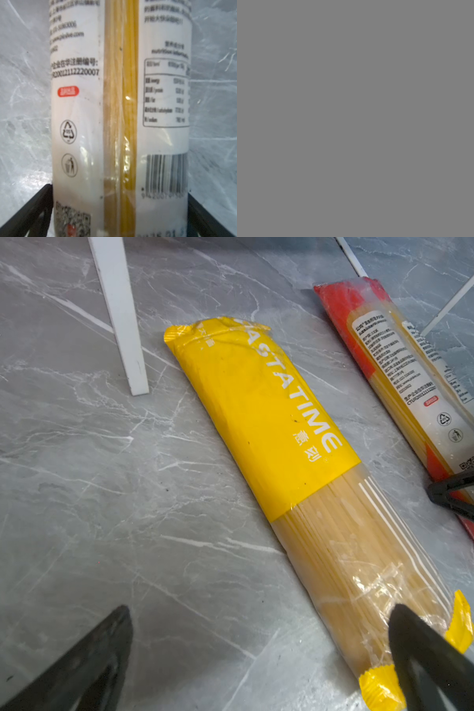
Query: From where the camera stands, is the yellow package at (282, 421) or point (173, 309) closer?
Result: The yellow package at (282, 421)
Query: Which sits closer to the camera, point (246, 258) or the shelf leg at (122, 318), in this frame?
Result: The shelf leg at (122, 318)
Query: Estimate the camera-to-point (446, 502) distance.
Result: Approx. 20.2 cm
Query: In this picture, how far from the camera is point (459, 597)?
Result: Approx. 15.6 cm
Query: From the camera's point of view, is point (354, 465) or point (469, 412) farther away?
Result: Point (469, 412)
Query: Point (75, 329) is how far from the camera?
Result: Approx. 21.4 cm
